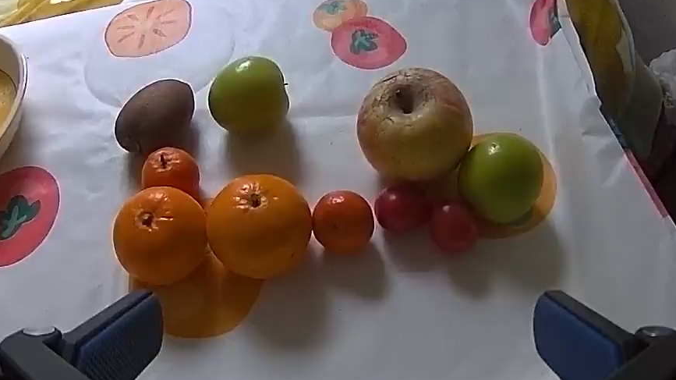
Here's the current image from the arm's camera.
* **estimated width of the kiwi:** 58 mm.
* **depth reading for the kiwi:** 379 mm.
